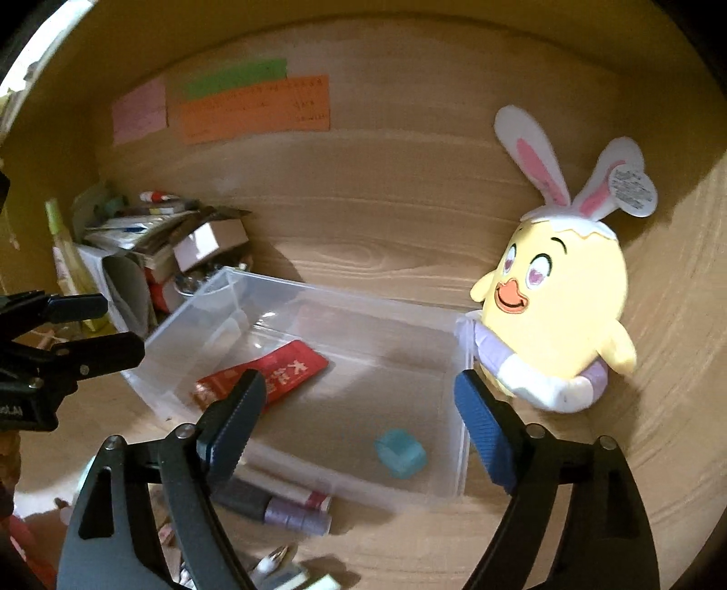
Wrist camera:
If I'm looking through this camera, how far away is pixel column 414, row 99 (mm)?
222
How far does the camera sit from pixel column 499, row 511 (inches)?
6.1
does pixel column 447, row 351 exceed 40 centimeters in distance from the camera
No
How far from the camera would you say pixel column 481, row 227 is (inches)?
11.3
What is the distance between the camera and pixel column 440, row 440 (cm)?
21.3
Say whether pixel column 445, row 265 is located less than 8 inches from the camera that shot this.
No
